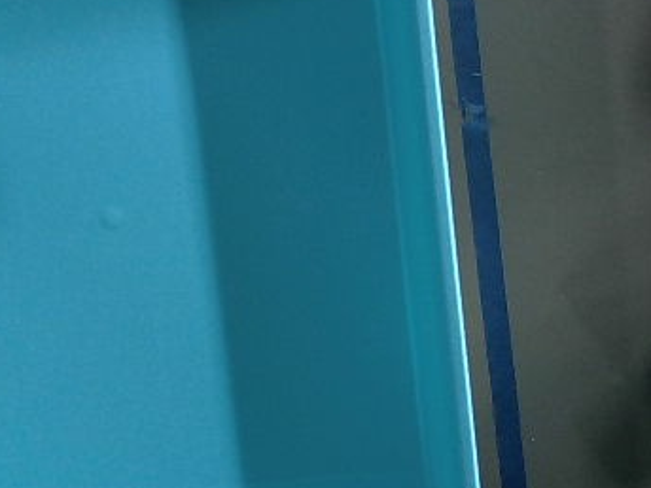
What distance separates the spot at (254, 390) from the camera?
~13.9 inches.
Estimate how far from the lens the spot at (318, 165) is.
~13.2 inches.
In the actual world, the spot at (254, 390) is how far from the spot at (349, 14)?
~5.9 inches.
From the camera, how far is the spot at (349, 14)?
~12.8 inches.
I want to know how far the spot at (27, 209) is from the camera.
~13.5 inches.
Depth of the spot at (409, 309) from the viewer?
~13.5 inches.
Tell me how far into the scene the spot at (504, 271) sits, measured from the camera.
~13.5 inches.
